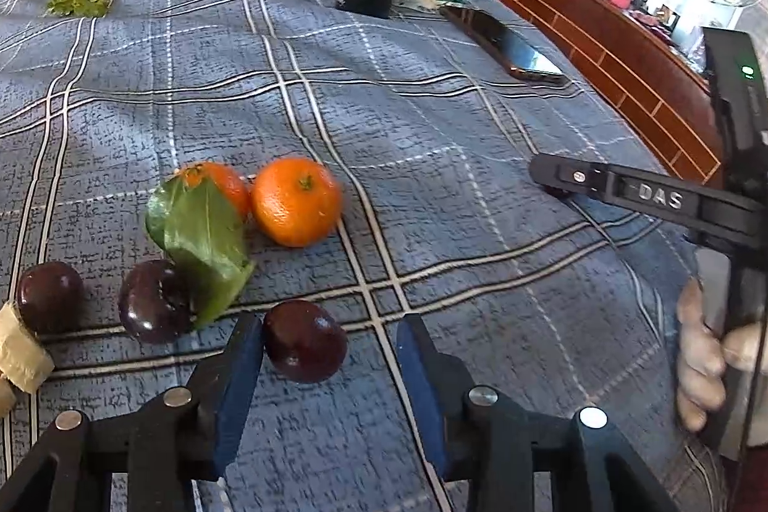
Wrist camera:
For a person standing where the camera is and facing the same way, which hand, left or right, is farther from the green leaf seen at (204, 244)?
right
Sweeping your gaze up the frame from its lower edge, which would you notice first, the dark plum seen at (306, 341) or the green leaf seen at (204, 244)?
the dark plum
